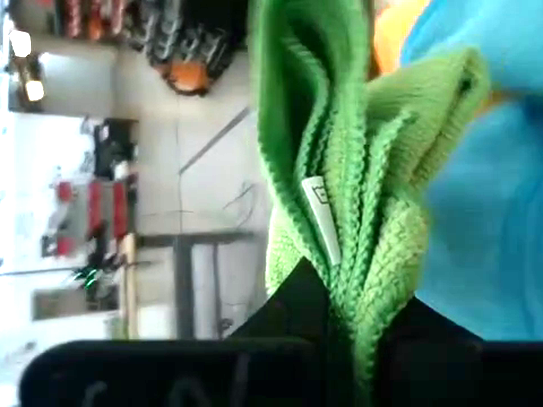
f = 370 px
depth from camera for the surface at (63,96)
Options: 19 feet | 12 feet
12 feet
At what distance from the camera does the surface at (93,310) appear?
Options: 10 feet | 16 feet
10 feet
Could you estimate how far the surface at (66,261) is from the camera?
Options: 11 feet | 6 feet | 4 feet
11 feet
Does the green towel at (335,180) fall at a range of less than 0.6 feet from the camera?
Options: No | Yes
Yes
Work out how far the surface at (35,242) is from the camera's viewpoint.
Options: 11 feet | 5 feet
11 feet
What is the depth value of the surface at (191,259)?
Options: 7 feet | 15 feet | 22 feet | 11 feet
7 feet
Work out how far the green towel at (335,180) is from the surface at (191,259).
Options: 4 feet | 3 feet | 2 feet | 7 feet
7 feet
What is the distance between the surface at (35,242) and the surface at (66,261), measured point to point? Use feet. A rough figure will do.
1 foot
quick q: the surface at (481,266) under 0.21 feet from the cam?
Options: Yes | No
No
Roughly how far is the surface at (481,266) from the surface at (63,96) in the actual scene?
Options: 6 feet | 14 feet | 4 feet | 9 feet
14 feet
